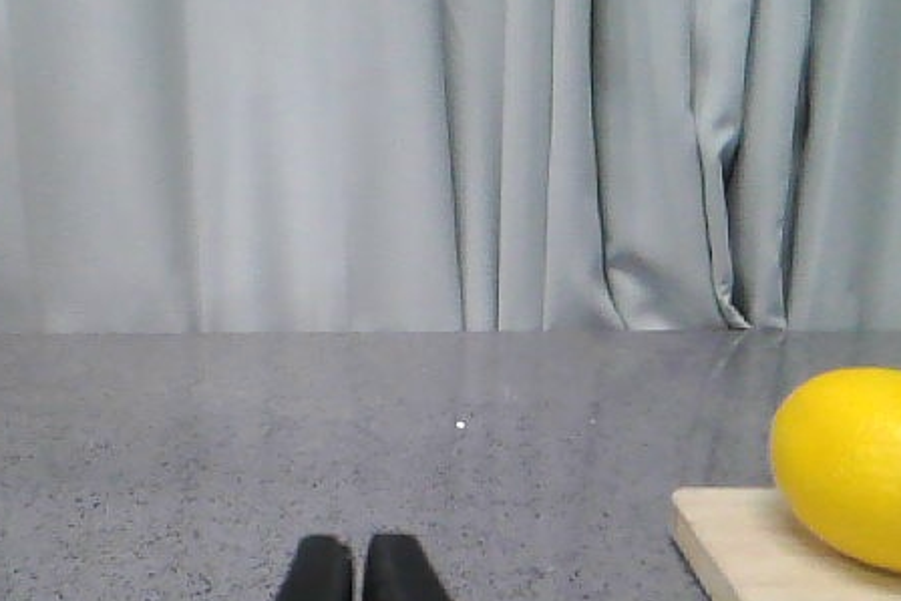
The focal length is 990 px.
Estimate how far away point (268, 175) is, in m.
0.711
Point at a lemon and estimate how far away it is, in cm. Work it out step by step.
Pixel: (883, 455)
Opposite edges: (885, 368), (885, 567)
Span in pixels = 567 - 368 = 199 px
Real span: about 6.7 cm
Distance = focal length * real span / span in pixels = 990 * 6.7 / 199 = 33.3 cm
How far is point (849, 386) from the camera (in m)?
0.339
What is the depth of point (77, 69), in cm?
67.9
